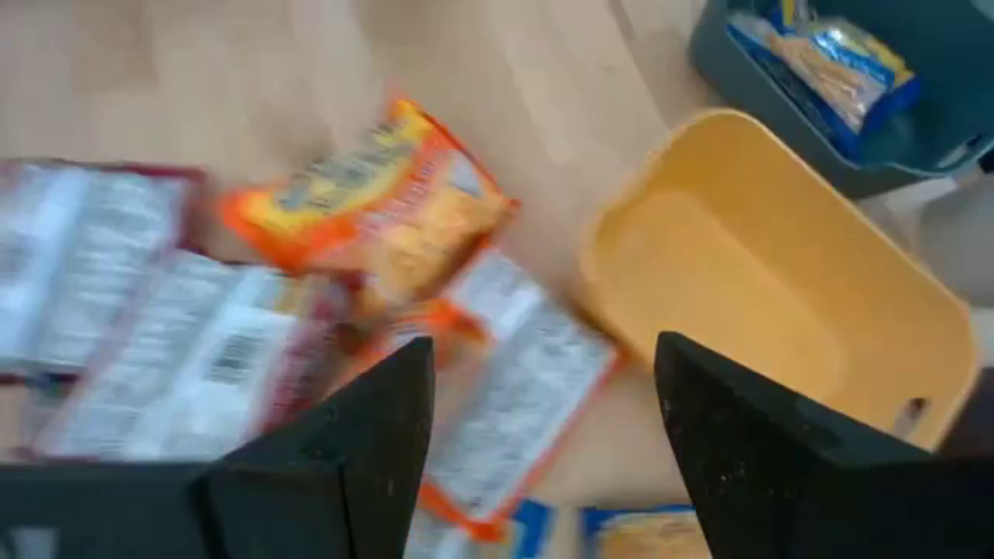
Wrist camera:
For the fingers to line up with the teal bin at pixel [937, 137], the hand should shift 308 mm to the right.
Along the gripper's pointing direction, the teal bin lies ahead of the fingertips by 278 mm.
The gripper's vertical error to the teal bin, expressed in its own frame, is 25 mm up.
